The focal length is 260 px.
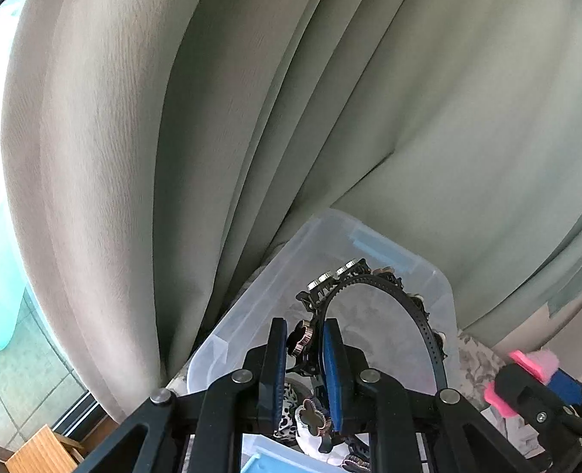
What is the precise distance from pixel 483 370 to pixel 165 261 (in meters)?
0.616

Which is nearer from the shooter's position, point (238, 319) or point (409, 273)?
point (238, 319)

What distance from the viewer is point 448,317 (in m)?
0.250

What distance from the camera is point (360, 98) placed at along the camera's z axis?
33.6cm

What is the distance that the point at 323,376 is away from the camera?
98 millimetres

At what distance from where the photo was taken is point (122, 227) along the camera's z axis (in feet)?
0.434

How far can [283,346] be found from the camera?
0.308ft

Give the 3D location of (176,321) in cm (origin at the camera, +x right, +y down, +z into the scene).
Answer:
(-14.3, 10.2, 29.3)

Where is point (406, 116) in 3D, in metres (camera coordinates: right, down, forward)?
(0.163, -0.177, 0.330)

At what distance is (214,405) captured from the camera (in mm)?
60

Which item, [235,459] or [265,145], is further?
[265,145]

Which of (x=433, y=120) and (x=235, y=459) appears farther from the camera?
(x=433, y=120)

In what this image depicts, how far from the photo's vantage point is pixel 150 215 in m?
0.152

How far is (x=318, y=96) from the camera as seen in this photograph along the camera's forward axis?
0.319 m

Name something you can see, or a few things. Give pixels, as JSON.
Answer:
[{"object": "black headband", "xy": [415, 312]}]

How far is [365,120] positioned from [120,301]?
365 mm

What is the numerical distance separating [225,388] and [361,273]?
93 millimetres

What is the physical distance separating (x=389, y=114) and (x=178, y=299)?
1.197ft
